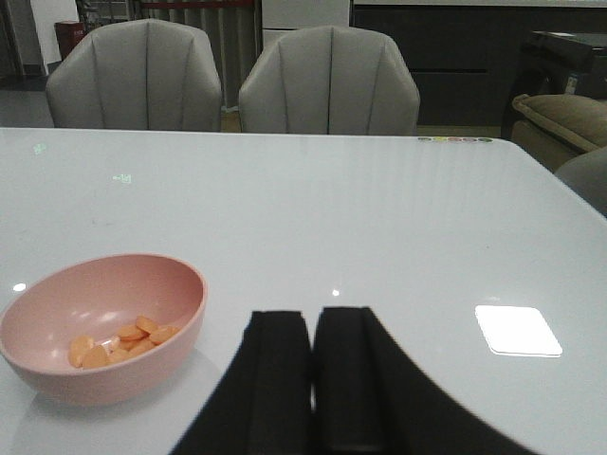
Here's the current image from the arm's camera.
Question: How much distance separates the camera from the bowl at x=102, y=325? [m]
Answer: 0.378 meters.

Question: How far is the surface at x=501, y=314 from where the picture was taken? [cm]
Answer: 41.8 centimeters.

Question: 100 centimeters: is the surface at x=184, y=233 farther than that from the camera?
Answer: No.

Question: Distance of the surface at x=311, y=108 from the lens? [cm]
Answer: 131.6 centimeters.

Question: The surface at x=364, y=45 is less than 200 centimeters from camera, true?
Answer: Yes.

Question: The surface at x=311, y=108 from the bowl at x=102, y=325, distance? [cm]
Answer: 103.4 centimeters.

